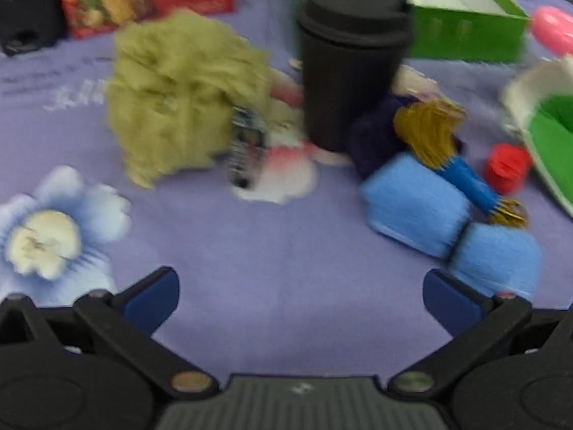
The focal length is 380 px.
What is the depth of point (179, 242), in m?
0.232
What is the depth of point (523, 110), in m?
0.280
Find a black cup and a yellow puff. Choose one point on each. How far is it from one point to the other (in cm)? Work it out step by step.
Black cup: at (352, 60), depth ≈ 22.6 cm
Yellow puff: at (187, 95), depth ≈ 23.3 cm
Difference across the image ≈ 10.7 cm
Depth difference = 23.3 − 22.6 = 0.7 cm
Total distance = √(difference across the image² + depth difference²) = √(10.7² + 0.7²) = 10.7 cm
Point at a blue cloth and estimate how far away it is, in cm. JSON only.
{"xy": [441, 218], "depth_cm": 21.2}
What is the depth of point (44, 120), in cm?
31.0
